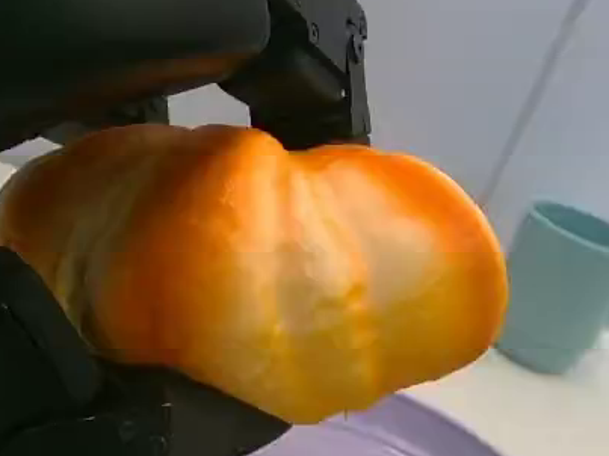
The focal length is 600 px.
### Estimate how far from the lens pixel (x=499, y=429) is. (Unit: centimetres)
It's roughly 36.3 cm from the lens.

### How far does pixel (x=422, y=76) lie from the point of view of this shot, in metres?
Around 0.476 m.

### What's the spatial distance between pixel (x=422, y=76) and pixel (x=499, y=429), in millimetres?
roughly 269 mm

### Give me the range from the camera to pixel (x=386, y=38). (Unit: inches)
It's about 17.9 in away.

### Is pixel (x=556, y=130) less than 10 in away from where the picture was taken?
No

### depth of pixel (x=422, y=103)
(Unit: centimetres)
It's 48.9 cm away.

